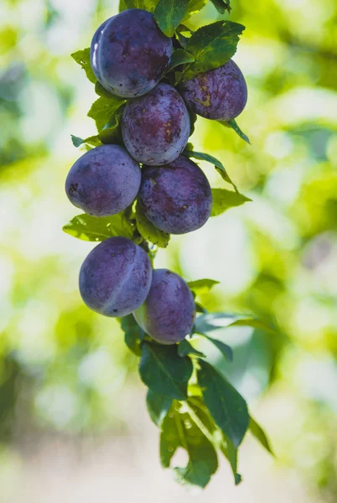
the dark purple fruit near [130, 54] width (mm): 44
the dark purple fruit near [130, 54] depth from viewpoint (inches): 16.8
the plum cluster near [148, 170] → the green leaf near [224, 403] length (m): 0.157
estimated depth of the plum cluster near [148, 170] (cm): 46.2
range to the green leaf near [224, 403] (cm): 52.8
